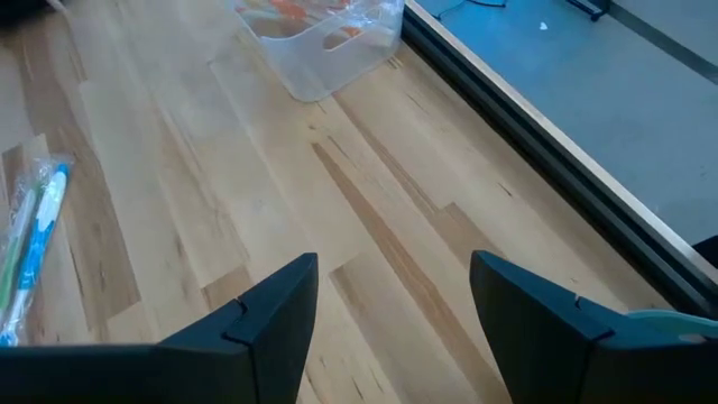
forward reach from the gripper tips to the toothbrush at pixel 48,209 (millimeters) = 198
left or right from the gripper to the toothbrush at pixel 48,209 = left
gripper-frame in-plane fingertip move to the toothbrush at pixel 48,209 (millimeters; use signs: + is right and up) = [-291, -62]
